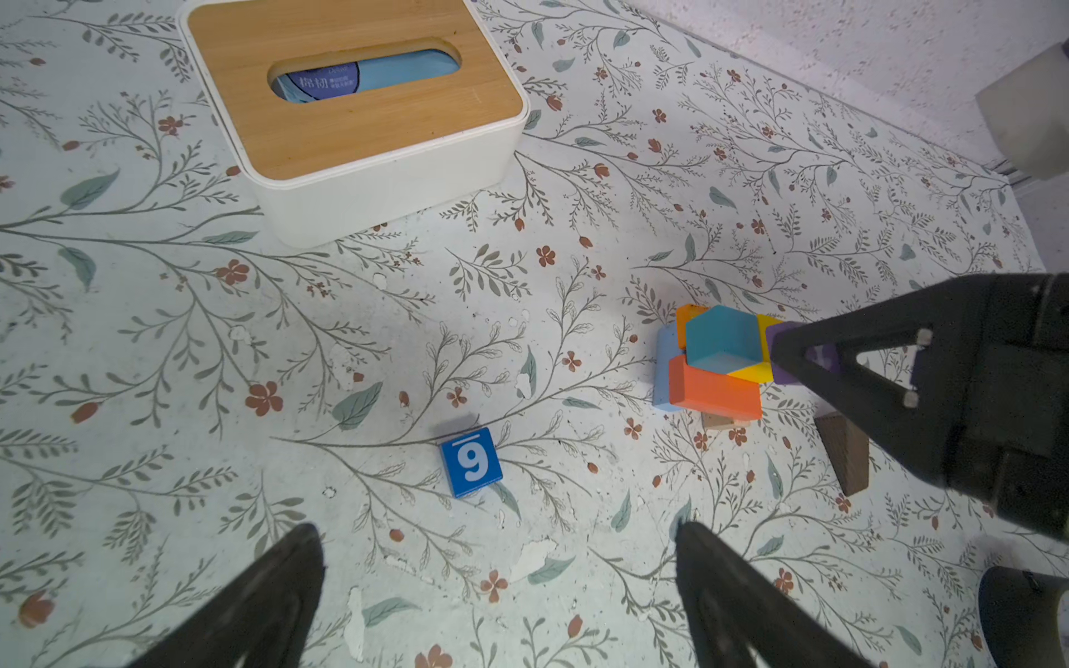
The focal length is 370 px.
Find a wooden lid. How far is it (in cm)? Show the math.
Location: (258, 40)
Edge pixels: (221, 99), (479, 28)
Size in pixels = sqrt((479 - 221)^2 + (99 - 28)^2) = 268 px
Real size ≈ 16.7 cm
Depth = focal length * real size / size in pixels = 370 * 16.7 / 268 = 23.1 cm
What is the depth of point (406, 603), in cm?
20.2
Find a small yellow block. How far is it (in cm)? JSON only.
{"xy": [759, 374], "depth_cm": 23.8}
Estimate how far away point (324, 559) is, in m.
0.198
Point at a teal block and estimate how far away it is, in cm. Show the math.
Location: (725, 330)
Edge pixels: (719, 306), (726, 374)
Size in pixels = sqrt((726 - 719)^2 + (374 - 306)^2) = 68 px
Real size ≈ 4.2 cm
Depth = focal length * real size / size in pixels = 370 * 4.2 / 68 = 22.9 cm
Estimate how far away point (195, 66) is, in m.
0.196
